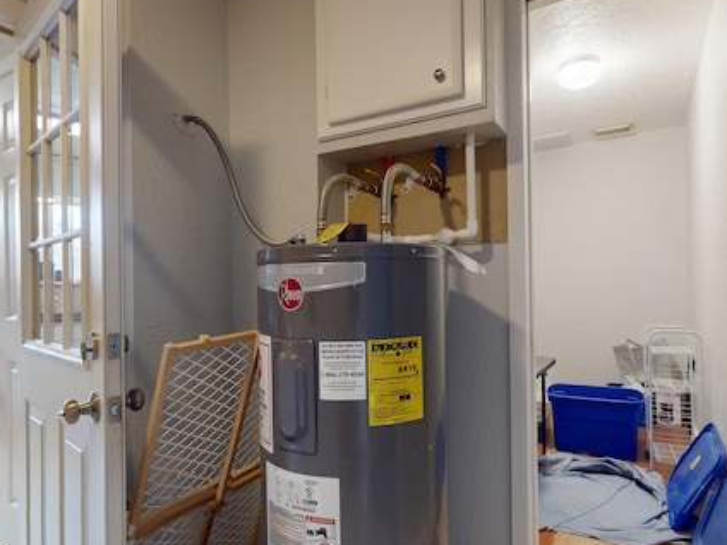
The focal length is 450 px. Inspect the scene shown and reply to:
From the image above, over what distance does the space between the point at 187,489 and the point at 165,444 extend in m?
0.19

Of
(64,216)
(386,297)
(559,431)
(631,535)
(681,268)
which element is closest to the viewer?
(386,297)

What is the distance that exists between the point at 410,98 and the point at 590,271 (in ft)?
11.9

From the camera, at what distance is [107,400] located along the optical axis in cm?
105

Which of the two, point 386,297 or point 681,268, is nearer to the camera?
point 386,297

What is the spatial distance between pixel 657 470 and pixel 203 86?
3.32 meters

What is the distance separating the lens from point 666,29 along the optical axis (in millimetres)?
2330

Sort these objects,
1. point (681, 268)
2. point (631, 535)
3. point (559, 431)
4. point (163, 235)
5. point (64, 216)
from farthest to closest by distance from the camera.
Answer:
point (681, 268) → point (559, 431) → point (631, 535) → point (163, 235) → point (64, 216)

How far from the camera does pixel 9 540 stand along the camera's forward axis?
2.03m

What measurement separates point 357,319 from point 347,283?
8 cm

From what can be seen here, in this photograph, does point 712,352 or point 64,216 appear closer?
point 64,216

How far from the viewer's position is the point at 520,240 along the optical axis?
1.30m

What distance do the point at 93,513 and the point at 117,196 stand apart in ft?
2.55

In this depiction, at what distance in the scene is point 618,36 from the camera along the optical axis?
2388 millimetres

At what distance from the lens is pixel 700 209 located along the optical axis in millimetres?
2984

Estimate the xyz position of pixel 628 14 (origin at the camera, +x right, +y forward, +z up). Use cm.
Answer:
(127, 219, 124)

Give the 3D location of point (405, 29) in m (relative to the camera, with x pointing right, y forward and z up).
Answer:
(0.11, 1.25, 0.66)

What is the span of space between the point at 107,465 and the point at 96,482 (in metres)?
0.08

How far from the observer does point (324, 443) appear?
3.20 feet

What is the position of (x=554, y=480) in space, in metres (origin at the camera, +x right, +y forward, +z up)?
(1.12, 2.61, -1.23)

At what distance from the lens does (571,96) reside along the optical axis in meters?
3.17

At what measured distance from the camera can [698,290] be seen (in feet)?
10.4

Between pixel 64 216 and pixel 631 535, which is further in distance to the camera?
pixel 631 535
